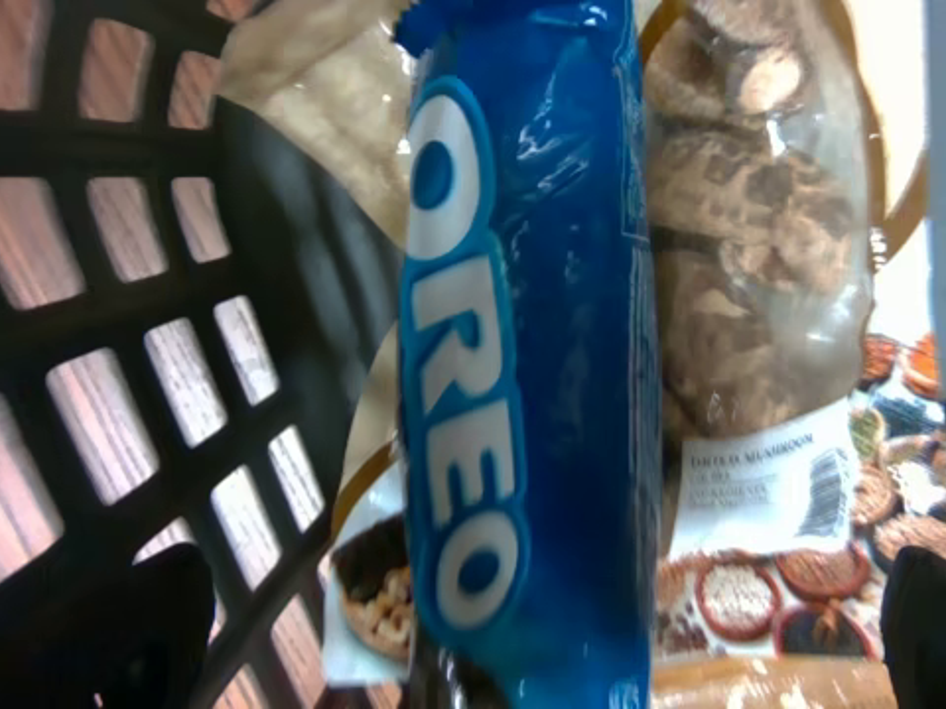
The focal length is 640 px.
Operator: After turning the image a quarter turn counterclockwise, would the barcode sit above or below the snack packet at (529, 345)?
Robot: above
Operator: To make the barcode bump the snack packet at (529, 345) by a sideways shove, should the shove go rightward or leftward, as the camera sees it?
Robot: leftward
